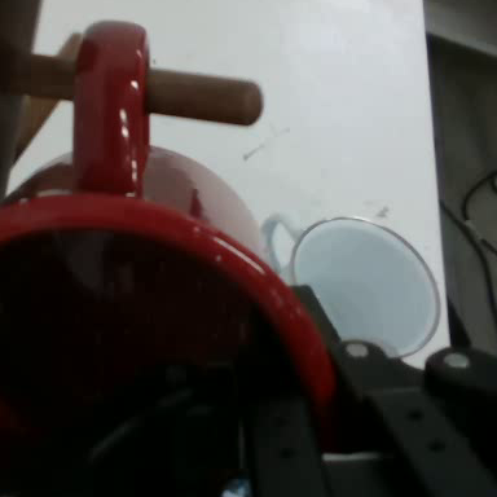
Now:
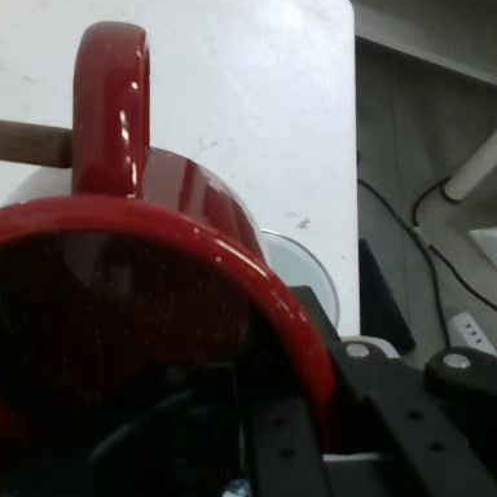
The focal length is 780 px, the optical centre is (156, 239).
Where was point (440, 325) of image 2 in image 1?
[495, 322]
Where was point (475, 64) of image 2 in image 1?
out of view
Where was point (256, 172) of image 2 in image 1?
[332, 160]
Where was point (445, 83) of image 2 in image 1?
[492, 74]
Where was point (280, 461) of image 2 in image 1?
on the gripper
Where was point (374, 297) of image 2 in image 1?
hidden
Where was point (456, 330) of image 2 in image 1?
out of view
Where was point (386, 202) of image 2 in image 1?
hidden
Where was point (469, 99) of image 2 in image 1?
out of view
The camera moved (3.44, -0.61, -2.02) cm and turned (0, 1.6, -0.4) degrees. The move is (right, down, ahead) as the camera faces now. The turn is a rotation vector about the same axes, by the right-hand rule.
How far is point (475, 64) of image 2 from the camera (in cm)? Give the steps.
Match in image 1: out of view, so can't triangulate
Depth by eye ≈ 128.0 cm
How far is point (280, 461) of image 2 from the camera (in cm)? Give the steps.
Match in image 1: it moves with the camera, so can't triangulate
Depth by eye ≈ 11.1 cm
